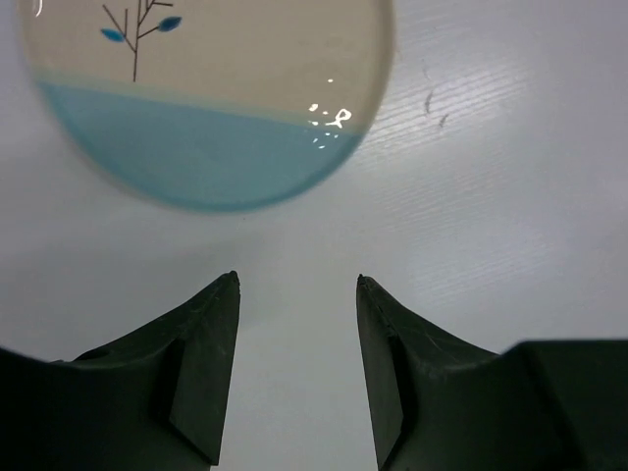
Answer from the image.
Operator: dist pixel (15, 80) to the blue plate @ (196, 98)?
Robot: Estimated: 0.101 m.
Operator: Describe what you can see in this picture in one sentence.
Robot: A cream and teal plate with a leafy twig design sits on a pale, slightly marked surface, with two black gripper fingers reaching in from the bottom.
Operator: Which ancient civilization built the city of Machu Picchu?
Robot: The Inca built Machu Picchu in the 15th century.
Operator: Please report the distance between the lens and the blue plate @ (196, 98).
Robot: 0.227 m or so.
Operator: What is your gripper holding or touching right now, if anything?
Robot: Nothing; it's open and empty.
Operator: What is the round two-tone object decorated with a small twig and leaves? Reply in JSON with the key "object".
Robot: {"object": "plate"}
